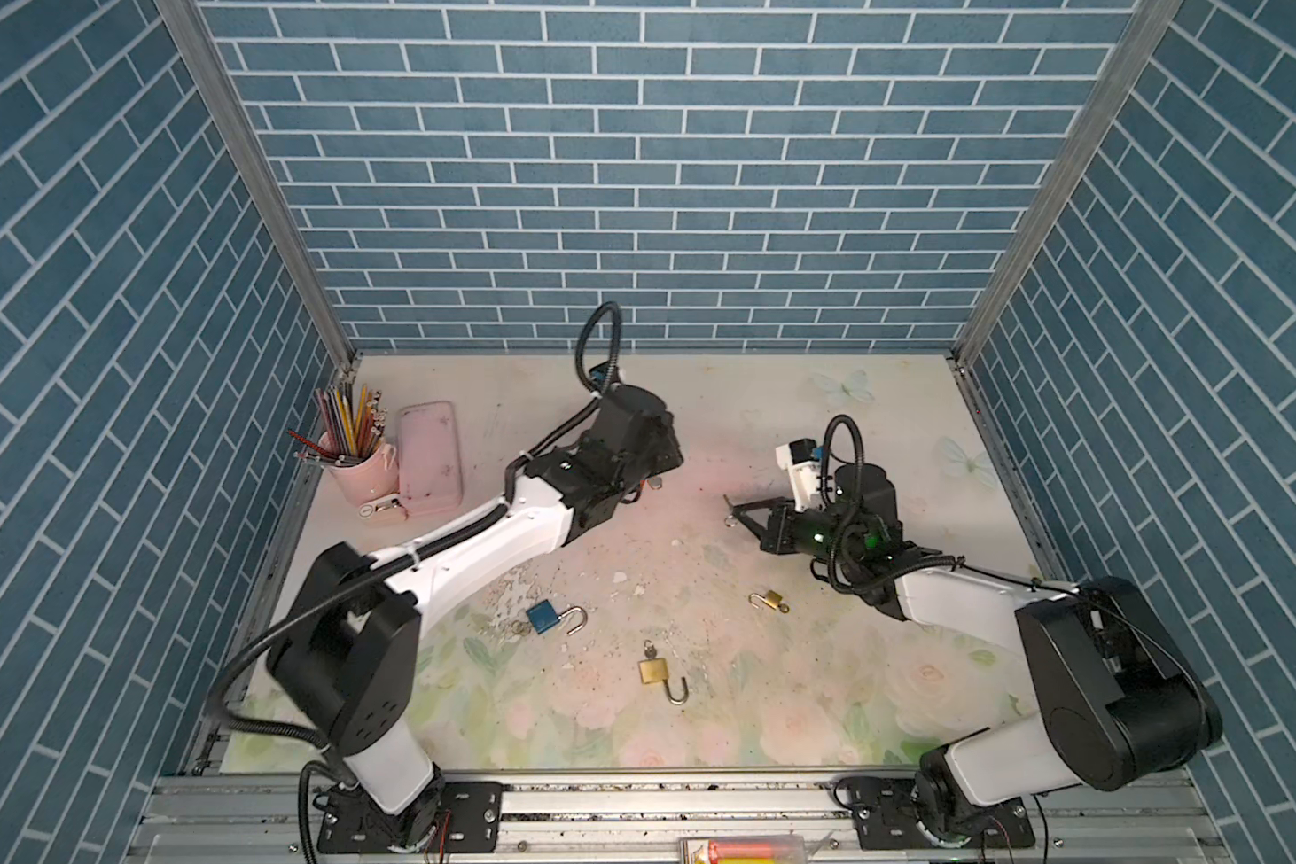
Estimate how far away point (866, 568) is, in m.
0.712
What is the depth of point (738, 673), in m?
0.861
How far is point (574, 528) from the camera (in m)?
0.618
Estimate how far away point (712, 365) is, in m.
1.230
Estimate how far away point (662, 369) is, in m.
1.233
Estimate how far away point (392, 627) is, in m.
0.435
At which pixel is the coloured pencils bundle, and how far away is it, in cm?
(351, 426), 97.1 cm
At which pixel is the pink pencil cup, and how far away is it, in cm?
(374, 478), 98.5 cm
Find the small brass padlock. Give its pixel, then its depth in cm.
(770, 598), 92.6 cm
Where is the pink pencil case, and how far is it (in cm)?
(426, 431), 110.0 cm
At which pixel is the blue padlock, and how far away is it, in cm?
(542, 617), 89.4 cm
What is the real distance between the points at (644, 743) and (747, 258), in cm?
75.3
